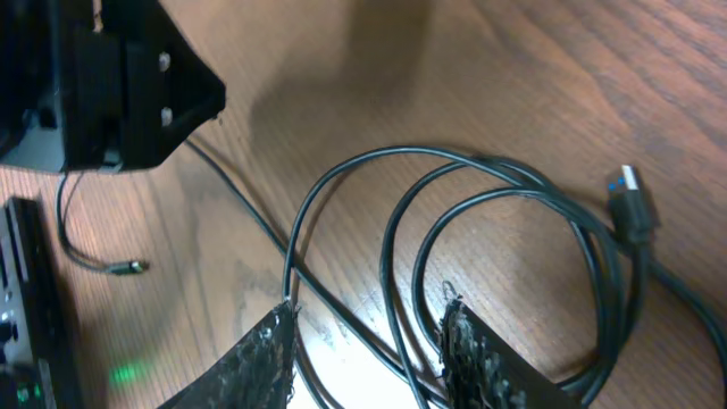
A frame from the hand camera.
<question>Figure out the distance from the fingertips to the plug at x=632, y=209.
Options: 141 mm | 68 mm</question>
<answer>141 mm</answer>
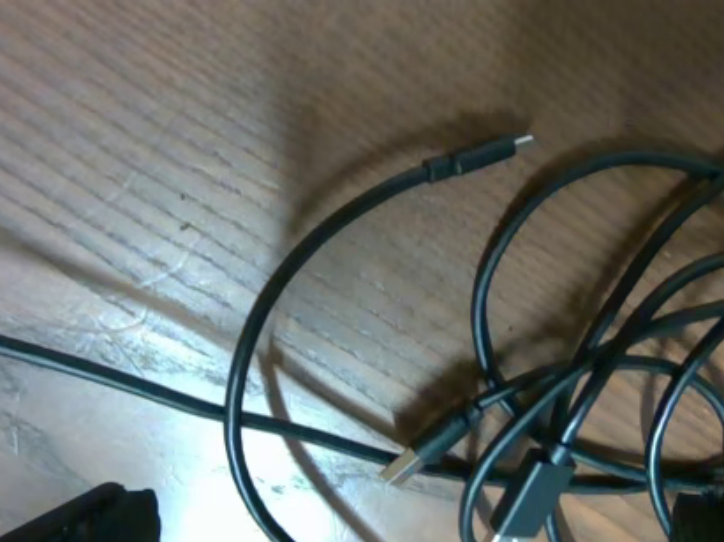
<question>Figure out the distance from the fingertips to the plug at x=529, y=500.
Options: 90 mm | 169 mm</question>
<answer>90 mm</answer>
